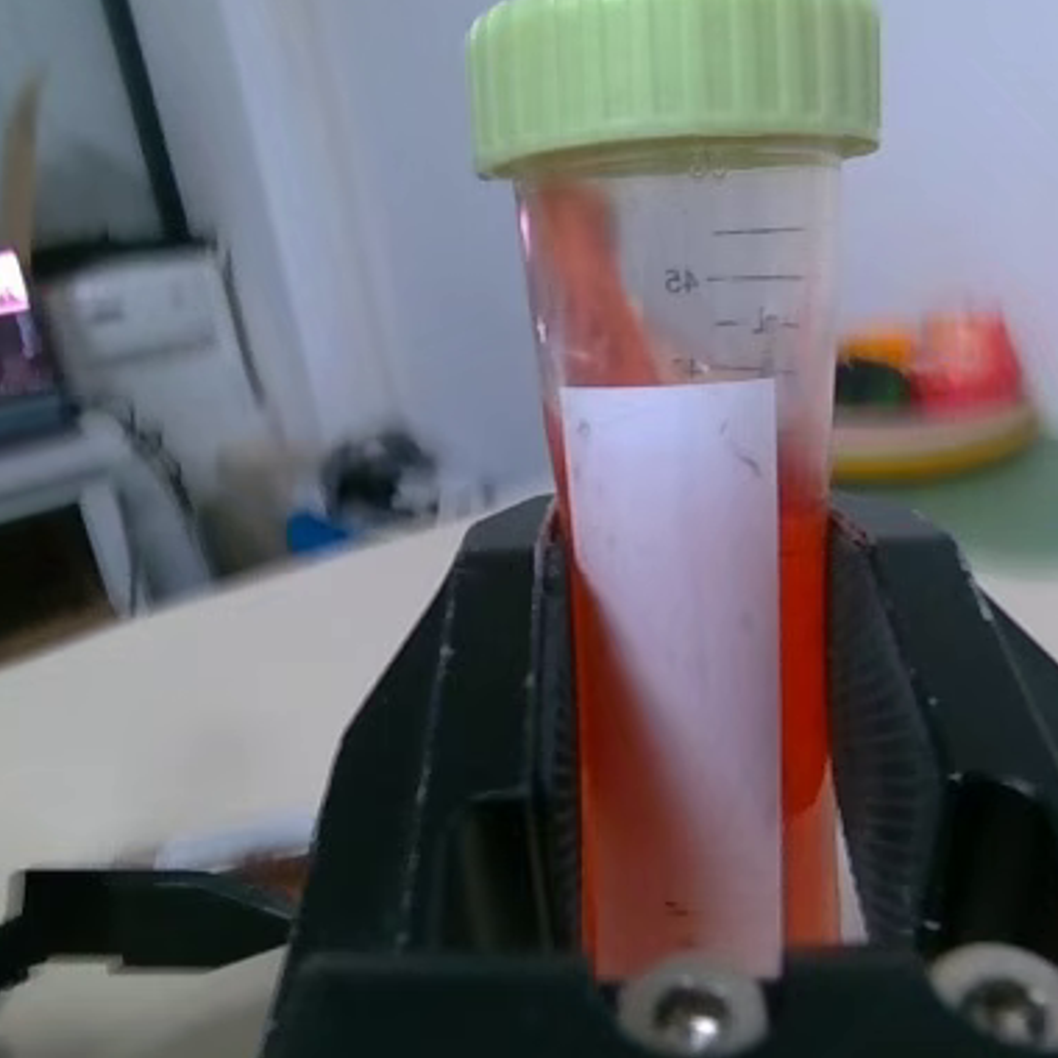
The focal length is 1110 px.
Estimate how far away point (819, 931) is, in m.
0.104
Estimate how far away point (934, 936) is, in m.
0.075
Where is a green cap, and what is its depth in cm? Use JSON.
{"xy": [675, 48], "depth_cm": 7.0}
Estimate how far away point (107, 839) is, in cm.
42.9
